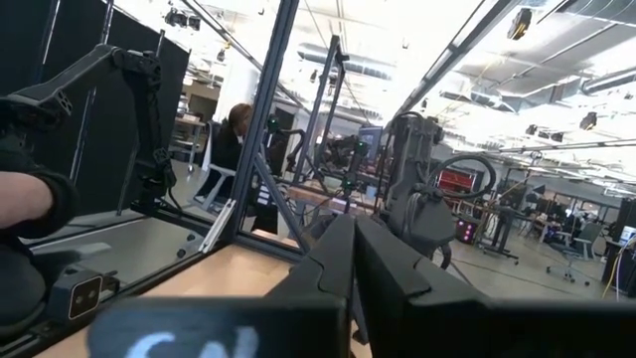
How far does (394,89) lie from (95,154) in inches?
130.47

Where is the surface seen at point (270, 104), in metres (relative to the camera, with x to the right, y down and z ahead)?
(-0.107, -0.168, 0.774)

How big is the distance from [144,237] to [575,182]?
16.175ft

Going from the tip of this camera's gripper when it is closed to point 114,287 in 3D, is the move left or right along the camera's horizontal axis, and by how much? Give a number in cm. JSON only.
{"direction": "left", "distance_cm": 29.2}

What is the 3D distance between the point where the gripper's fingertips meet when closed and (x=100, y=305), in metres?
0.450

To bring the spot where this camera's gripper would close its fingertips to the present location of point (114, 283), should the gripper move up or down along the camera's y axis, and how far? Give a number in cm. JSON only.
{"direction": "down", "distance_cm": 13.3}

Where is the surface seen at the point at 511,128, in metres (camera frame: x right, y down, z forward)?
(2.519, -0.597, 4.141)

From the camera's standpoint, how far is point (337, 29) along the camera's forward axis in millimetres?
4016

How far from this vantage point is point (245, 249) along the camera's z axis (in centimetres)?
78.1

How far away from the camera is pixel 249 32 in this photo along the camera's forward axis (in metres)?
4.078

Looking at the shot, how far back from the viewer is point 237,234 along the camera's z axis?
0.796 metres

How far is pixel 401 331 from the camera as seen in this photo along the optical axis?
0.060 meters

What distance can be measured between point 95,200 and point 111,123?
569 millimetres

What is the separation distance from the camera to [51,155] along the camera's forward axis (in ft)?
6.288

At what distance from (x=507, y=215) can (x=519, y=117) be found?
1263 mm

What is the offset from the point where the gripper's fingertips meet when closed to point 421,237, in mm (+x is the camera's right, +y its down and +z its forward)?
(95, 43, 211)

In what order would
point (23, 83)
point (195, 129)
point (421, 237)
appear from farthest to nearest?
1. point (195, 129)
2. point (23, 83)
3. point (421, 237)

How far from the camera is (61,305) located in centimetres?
36.9

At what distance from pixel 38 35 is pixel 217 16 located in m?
2.742

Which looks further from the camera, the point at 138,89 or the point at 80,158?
the point at 80,158

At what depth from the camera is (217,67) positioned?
13.699 ft

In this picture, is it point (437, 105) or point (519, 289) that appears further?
point (437, 105)

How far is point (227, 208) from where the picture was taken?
76.5 cm

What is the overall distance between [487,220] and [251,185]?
13.864ft

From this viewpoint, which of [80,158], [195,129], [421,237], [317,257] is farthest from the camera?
[195,129]

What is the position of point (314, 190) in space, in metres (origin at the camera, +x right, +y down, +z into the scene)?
(-0.008, 0.093, 1.977)

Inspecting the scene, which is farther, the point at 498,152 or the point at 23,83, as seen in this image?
the point at 498,152
